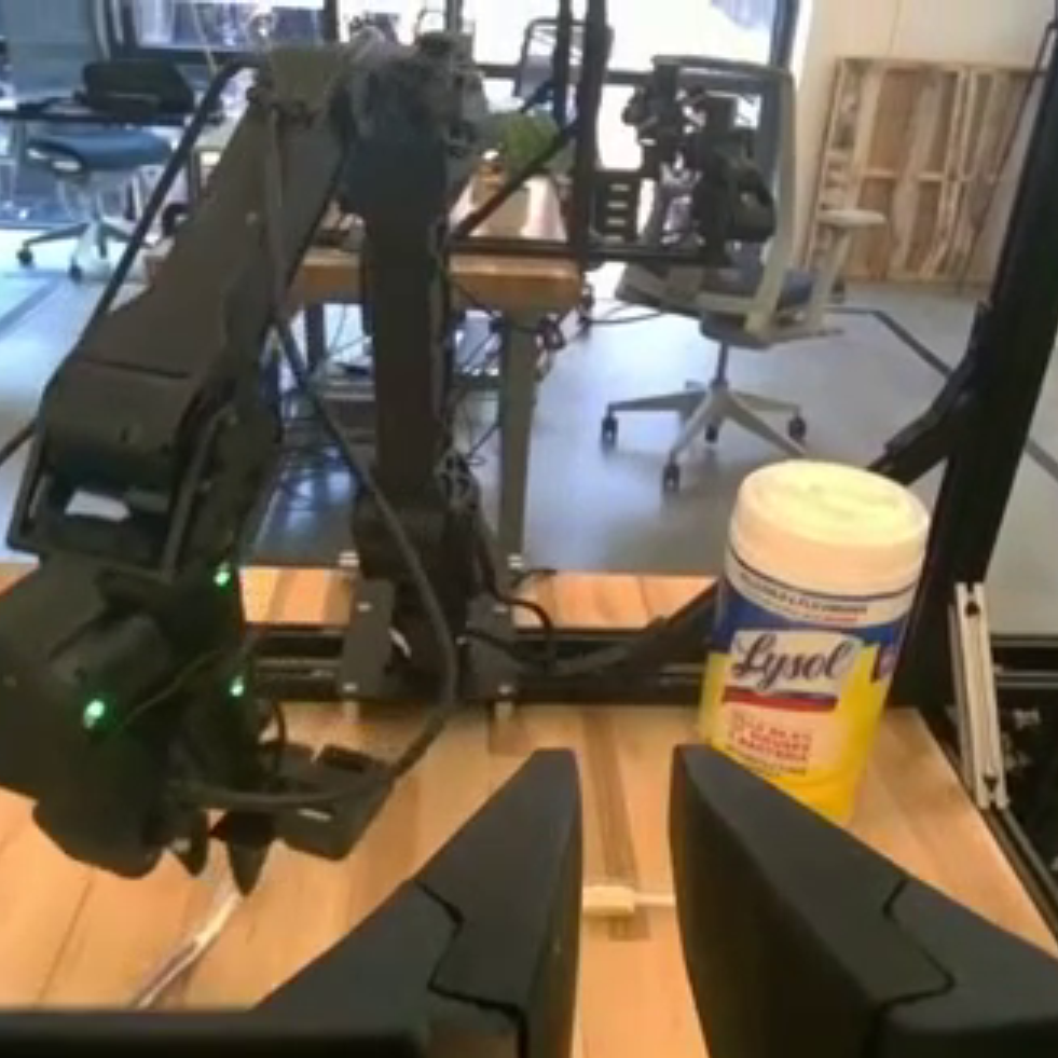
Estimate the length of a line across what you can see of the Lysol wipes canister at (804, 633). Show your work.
Actual size ≈ 10.1 cm
Edge pixels: (716, 611), (895, 656)
Size in the image = √((895 - 716)² + (656 - 611)²) = 185 px
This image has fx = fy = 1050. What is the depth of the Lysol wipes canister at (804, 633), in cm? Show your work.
Depth = focal length · actual size / size in the image = 1050 · 10.1 / 185 = 57.3 cm
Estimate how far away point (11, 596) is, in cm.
36.8
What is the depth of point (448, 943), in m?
0.065
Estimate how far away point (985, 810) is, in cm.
68.2
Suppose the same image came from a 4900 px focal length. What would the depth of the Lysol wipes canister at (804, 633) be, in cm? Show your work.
Depth = focal length · actual size / size in the image = 4900 · 10.1 / 185 = 267.5 cm
